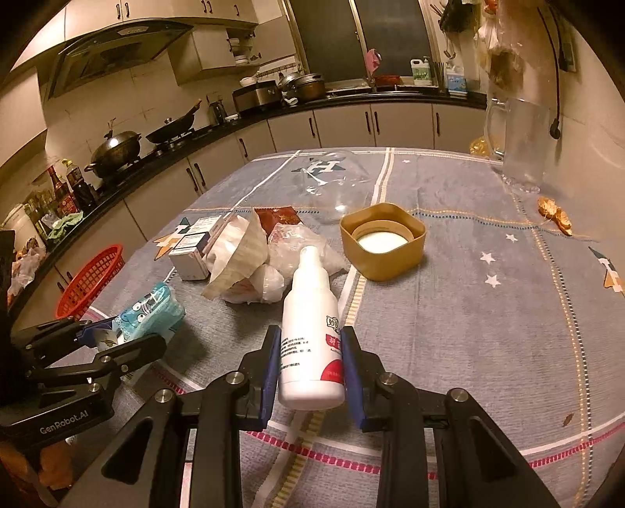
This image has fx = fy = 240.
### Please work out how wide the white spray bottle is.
Approximately 1.1 inches.

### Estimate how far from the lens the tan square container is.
Approximately 7.1 inches.

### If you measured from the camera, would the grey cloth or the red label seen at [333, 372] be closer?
The red label.

